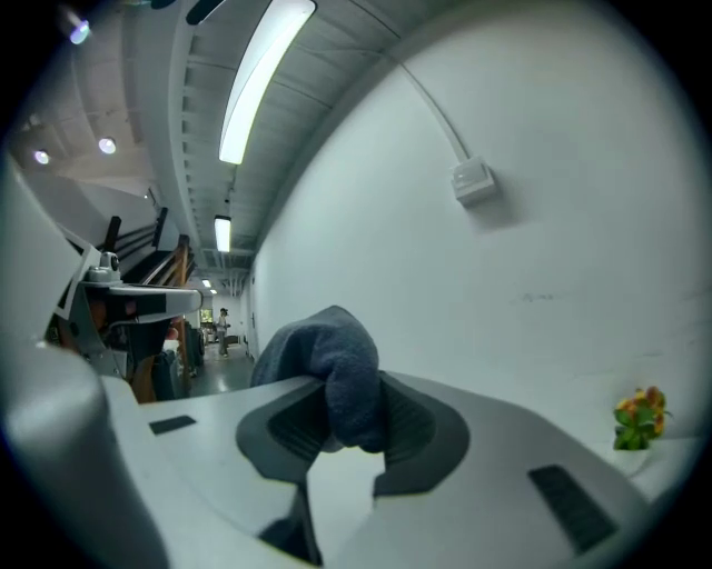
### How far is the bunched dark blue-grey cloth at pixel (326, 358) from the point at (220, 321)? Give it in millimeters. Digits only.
5469

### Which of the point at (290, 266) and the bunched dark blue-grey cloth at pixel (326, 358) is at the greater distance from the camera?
point at (290, 266)

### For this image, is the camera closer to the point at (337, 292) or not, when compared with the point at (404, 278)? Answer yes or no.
No

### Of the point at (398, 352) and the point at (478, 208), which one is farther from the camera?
point at (398, 352)

